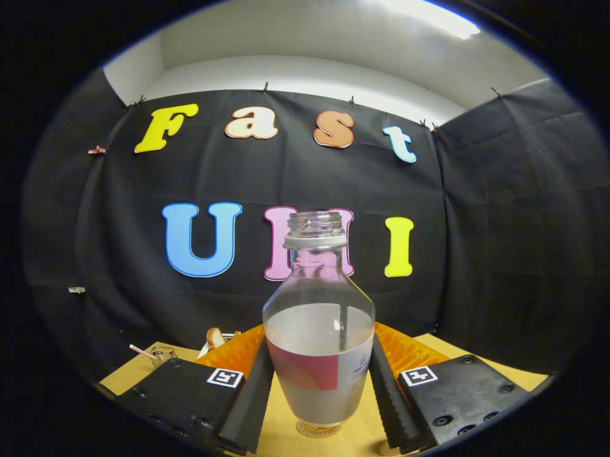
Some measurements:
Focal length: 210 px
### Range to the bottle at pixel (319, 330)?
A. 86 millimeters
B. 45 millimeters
A

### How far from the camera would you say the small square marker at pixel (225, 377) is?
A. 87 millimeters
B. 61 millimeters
B

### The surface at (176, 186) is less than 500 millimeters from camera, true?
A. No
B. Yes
A

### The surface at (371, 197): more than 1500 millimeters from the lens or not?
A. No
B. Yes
A

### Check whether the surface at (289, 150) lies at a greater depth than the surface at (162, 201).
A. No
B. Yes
B

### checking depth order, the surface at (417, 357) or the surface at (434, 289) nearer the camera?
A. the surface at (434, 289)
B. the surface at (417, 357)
B

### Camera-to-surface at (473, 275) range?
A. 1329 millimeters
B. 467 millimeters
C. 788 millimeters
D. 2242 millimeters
C

